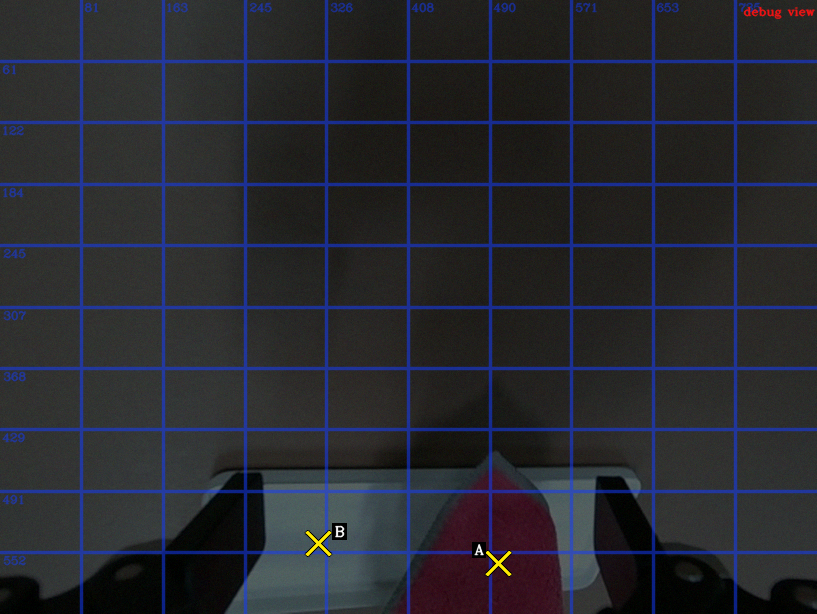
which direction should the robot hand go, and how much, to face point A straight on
Right 23 mm, down 66 mm.

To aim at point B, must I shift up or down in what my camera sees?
Down.

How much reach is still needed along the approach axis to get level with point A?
~65 mm.

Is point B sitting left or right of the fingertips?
Left.

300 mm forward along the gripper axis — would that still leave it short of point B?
No.

